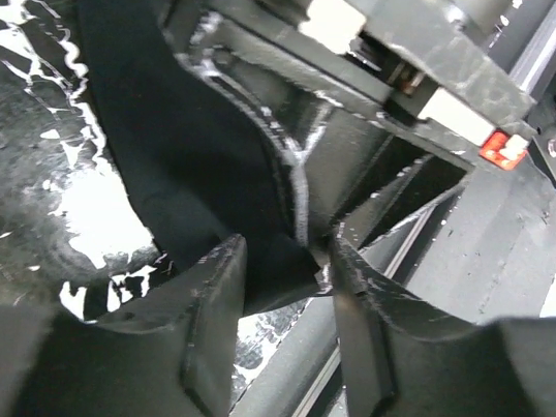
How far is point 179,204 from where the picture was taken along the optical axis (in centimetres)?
16.4

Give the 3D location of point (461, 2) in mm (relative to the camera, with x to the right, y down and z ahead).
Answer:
(40, -45, 84)

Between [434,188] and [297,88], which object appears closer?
[297,88]

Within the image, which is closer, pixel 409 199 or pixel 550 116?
pixel 409 199

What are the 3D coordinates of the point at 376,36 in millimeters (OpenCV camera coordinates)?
(18, -31, 70)

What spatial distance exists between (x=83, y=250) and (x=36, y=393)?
0.12 metres

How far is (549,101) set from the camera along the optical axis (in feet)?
0.98

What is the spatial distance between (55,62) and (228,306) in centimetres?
10.9

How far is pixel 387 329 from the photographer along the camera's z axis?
0.07 meters

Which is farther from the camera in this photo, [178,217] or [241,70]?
[178,217]

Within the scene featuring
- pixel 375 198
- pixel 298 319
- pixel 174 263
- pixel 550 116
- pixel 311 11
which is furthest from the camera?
pixel 550 116

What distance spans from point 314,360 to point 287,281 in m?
0.08

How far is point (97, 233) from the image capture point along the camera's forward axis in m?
0.15

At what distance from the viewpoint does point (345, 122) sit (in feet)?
0.38

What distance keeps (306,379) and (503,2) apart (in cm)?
18.3

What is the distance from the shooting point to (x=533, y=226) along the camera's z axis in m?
0.28

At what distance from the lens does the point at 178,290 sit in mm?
95

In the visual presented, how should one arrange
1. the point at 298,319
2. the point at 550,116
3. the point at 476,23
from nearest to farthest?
the point at 476,23
the point at 298,319
the point at 550,116

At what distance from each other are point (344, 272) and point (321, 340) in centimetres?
11.3

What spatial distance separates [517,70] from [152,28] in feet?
0.95

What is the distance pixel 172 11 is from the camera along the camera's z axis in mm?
91

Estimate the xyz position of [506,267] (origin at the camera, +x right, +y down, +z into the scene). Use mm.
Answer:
(155, 40, 266)

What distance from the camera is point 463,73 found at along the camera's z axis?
3.33 inches
